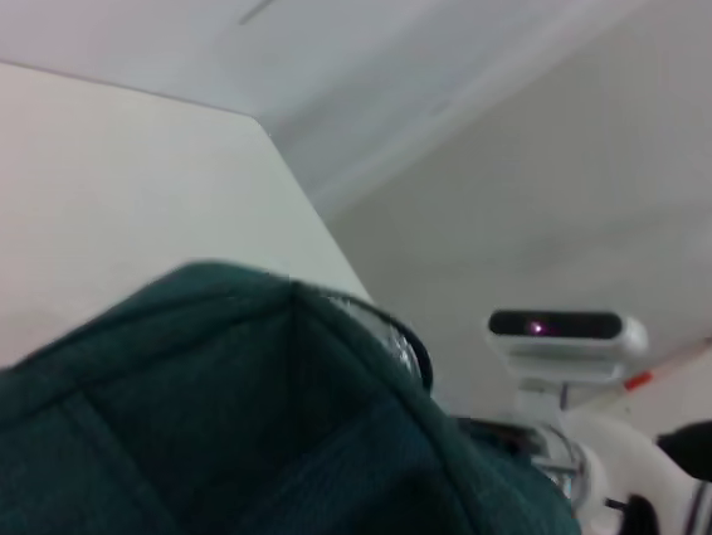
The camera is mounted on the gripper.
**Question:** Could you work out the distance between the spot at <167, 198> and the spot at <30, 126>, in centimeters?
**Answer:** 13 cm

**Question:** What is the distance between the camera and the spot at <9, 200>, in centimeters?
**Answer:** 45 cm

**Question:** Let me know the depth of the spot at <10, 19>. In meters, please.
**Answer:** 0.48 m

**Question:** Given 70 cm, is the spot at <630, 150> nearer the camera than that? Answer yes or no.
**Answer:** no

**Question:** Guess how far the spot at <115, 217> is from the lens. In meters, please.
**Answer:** 0.54 m

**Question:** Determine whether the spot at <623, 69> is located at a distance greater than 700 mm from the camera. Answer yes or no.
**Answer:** yes

